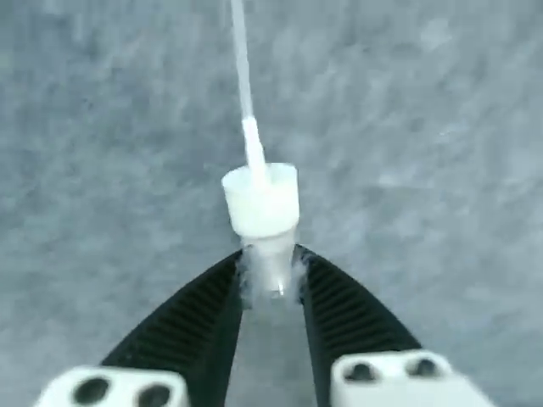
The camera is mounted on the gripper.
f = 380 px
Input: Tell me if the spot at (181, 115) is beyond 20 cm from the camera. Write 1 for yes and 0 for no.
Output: 0
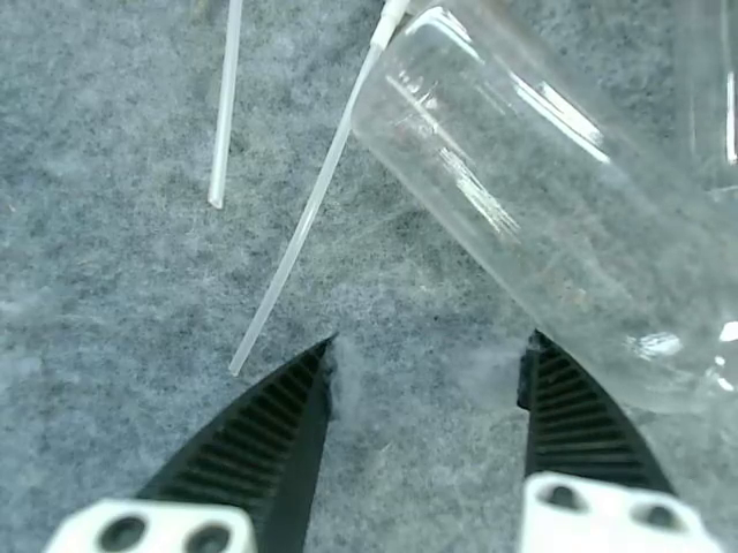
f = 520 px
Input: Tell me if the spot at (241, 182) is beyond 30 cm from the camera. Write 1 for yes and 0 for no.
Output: 0
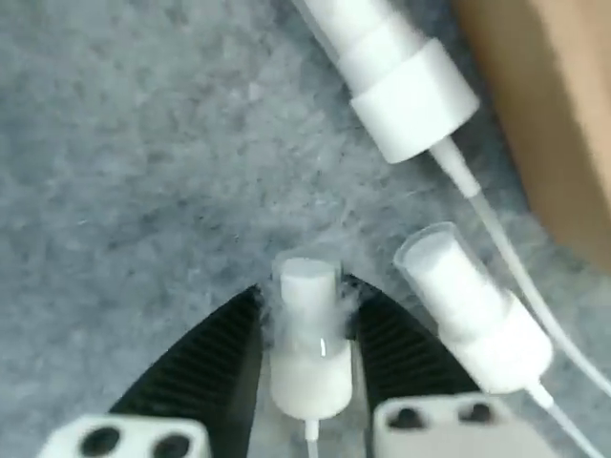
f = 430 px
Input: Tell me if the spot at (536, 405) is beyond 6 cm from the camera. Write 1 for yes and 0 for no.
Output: 1
